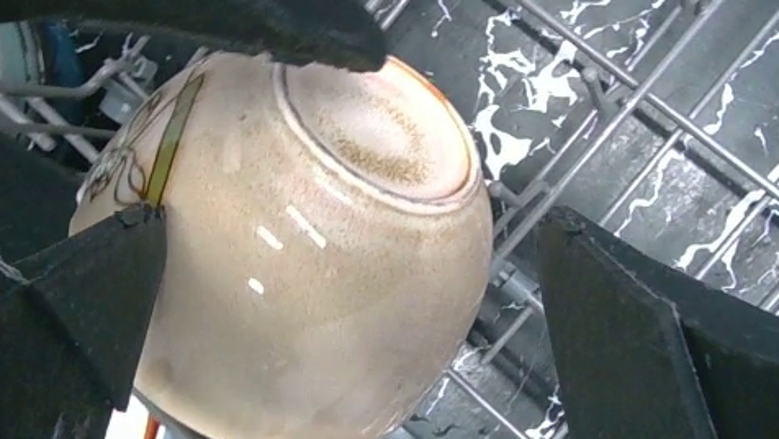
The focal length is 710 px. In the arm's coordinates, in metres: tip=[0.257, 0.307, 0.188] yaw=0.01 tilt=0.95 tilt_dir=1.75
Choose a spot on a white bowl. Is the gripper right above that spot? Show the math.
White bowl: at (323, 195)
Going straight down, the gripper lands at: (346, 222)
Gap right in the image ≈ -0.004 m
Gap up in the image ≈ 0.006 m
Image right, in the arm's axes = (cos(yaw), sin(yaw)) = (cos(0.01), sin(0.01)) = (1.000, 0.010)
Image up, in the arm's axes = (-sin(yaw), cos(yaw)) = (-0.010, 1.000)
Move = gap right × image right + gap up × image up = -0.004 × (1.000, 0.010) + 0.006 × (-0.010, 1.000) = (-0.004, 0.006) m
Goal = tip + move = (0.257, 0.307) + (-0.004, 0.006) = (0.253, 0.313) m
Distance to move = √((-0.004)² + 0.006²) = 0.007 m
Lined up (within 0.02 m)? 0.007 < 0.02, so yes
